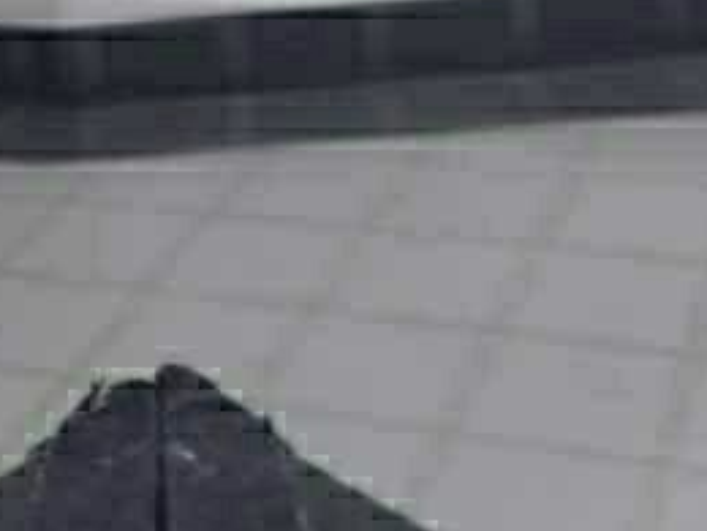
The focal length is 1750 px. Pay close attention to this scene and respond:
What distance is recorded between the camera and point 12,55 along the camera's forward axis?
3162mm

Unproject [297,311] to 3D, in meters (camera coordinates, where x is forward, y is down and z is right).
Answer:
(2.495, 0.067, -0.080)

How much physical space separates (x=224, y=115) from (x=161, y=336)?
0.751 meters

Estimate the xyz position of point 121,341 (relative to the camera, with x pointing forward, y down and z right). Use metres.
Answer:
(2.454, 0.108, -0.326)

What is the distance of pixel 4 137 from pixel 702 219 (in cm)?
123.1

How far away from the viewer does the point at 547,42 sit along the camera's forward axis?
124.19 inches

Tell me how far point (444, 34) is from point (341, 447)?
3.798ft

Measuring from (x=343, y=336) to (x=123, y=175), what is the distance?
0.675 meters

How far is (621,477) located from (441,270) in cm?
56.7

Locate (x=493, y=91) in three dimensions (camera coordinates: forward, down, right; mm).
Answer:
(3127, -304, 243)

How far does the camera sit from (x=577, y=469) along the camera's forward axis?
6.946ft

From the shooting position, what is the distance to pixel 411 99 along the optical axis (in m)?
3.113

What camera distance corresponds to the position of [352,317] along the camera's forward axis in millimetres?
2475

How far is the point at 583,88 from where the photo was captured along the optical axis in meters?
3.112

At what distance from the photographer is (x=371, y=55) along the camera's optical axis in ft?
10.338

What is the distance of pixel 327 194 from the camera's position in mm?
2813

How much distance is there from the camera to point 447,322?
8.008ft
